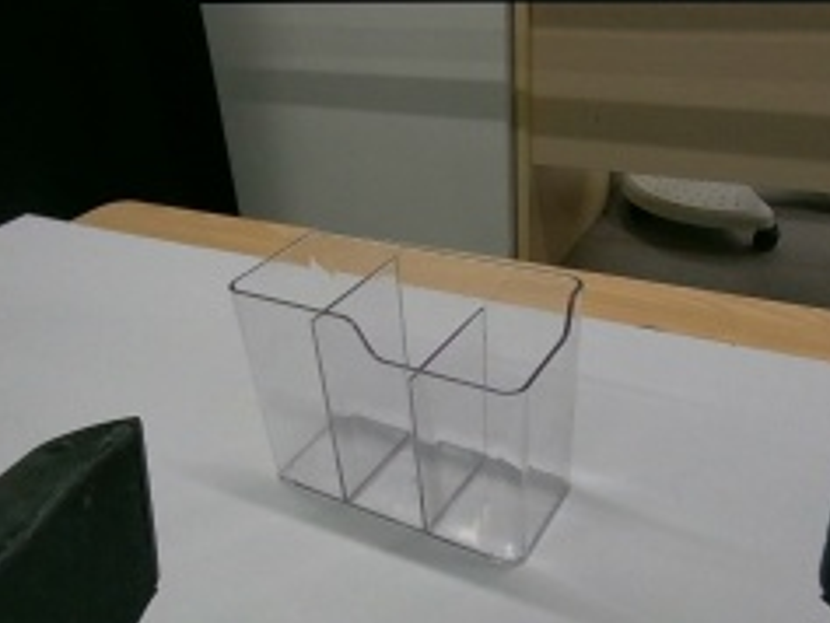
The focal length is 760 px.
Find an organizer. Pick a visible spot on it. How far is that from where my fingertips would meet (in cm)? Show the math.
Where the fingertips would meet: pixel (478, 446), depth ~ 11.2 cm
Organizer: pixel (439, 383), depth ~ 26.6 cm
Forward = object depth - fingertip depth = 26.6 - 11.2 = 15.4 cm
Right of the fingertips ~ -0.1 cm
Down from the fingertips ~ -1.3 cm
Straight-line distance = sqrt(forward**2 + right**2 + down**2) = sqrt(15.4**2 + (-0.1)**2 + (-1.3)**2) = 15.5 cm
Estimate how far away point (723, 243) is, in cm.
185.9
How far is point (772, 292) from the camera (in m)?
1.654
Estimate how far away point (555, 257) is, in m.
1.818
